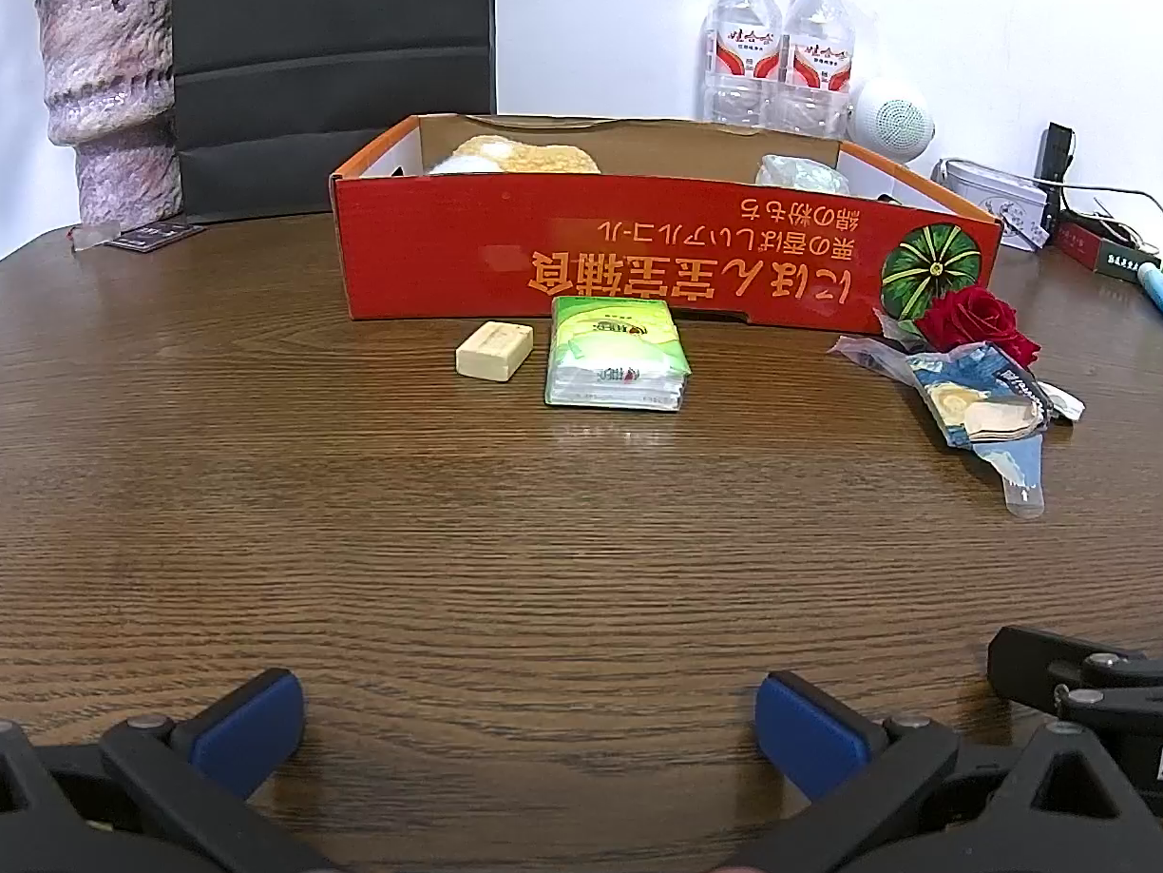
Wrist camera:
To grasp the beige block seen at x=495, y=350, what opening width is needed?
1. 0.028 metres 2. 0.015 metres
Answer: 1. 0.028 metres
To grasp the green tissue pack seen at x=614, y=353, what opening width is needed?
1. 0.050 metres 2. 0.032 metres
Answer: 1. 0.050 metres
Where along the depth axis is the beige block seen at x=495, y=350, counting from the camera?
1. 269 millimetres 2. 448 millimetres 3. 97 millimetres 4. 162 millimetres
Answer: 1. 269 millimetres
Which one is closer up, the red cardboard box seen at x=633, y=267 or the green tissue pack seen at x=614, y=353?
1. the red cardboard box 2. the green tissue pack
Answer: 2. the green tissue pack
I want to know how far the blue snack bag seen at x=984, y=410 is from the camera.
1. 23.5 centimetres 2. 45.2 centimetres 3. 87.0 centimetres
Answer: 1. 23.5 centimetres
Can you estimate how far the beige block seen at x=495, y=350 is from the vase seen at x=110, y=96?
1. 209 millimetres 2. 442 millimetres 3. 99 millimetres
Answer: 2. 442 millimetres
